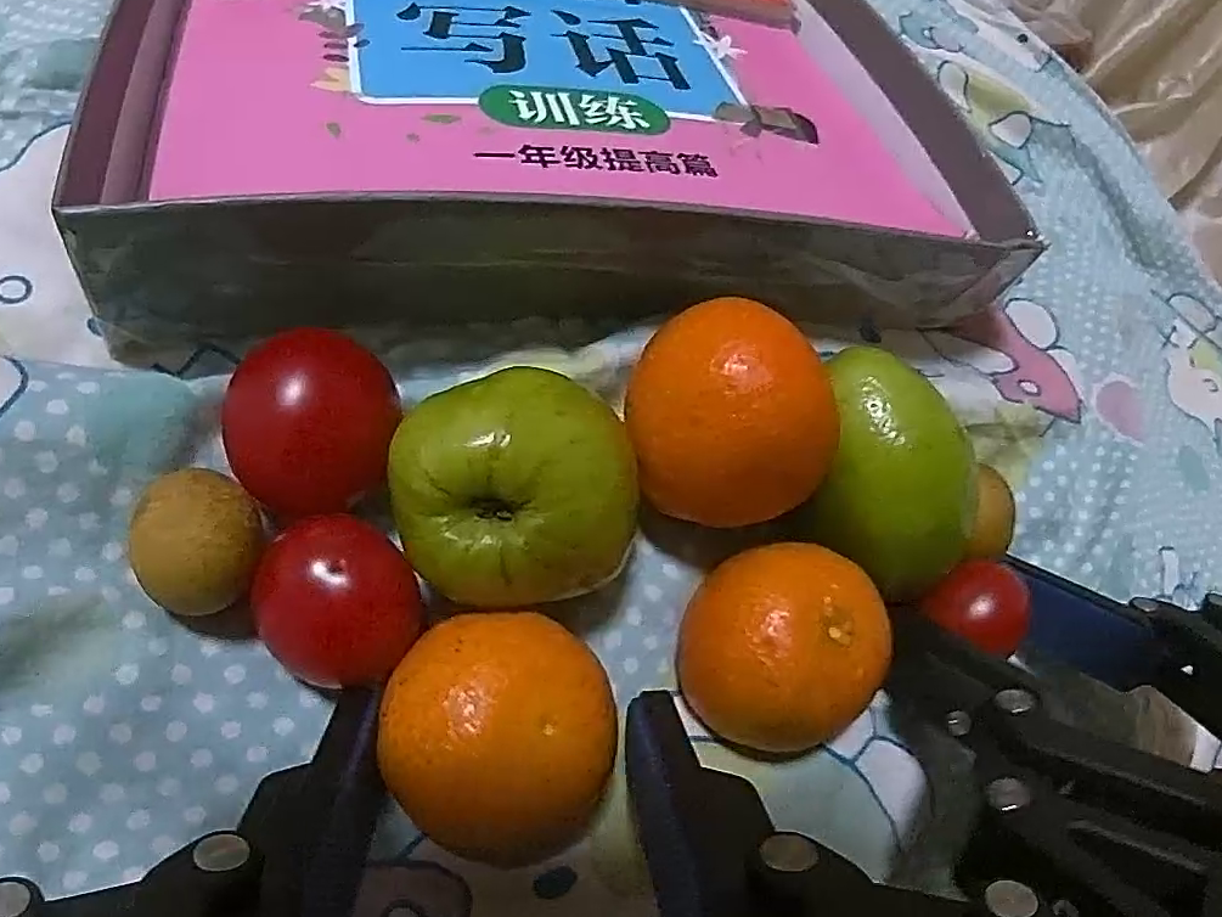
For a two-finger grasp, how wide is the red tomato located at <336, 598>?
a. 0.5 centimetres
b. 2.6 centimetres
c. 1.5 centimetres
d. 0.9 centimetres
b
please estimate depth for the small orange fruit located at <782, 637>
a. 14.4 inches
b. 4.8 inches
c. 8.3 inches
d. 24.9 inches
b
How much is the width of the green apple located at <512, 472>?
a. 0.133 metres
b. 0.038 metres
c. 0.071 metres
b
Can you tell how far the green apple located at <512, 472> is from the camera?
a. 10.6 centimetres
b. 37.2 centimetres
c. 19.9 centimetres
a
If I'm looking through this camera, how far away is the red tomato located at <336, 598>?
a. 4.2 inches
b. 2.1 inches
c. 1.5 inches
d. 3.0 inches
a
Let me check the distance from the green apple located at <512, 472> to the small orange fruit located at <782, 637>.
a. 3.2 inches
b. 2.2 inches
b
